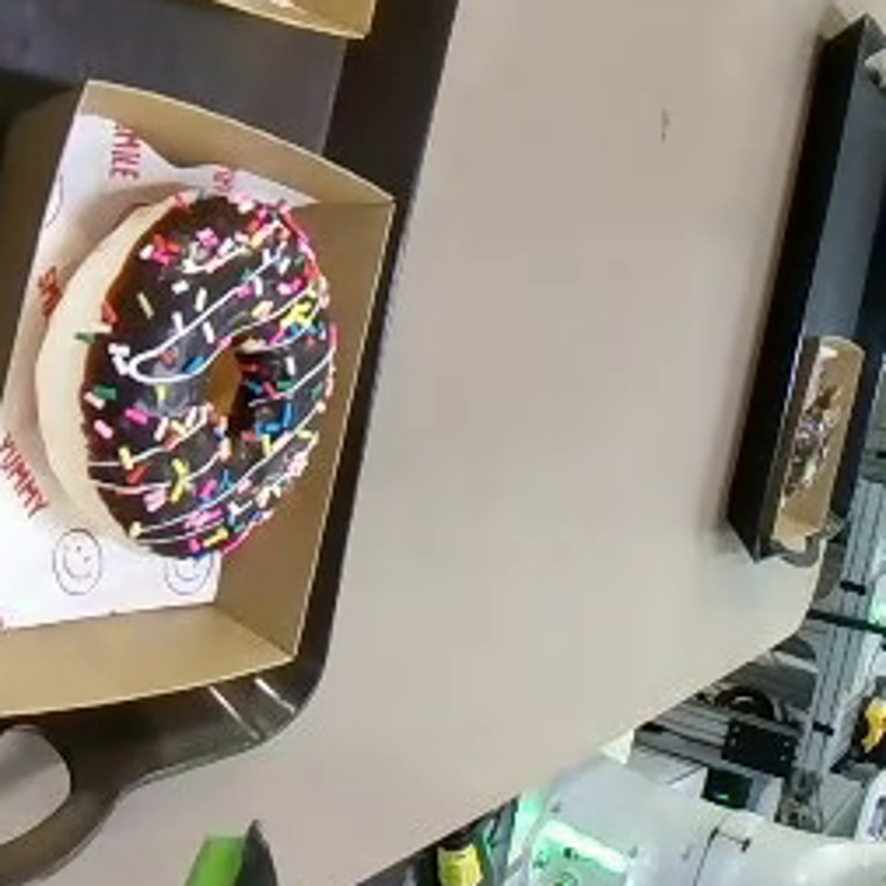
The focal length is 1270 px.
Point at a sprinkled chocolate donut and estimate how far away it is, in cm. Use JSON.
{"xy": [190, 372], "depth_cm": 28.7}
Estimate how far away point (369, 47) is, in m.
0.378
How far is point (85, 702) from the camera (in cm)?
28.9
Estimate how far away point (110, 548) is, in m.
0.319
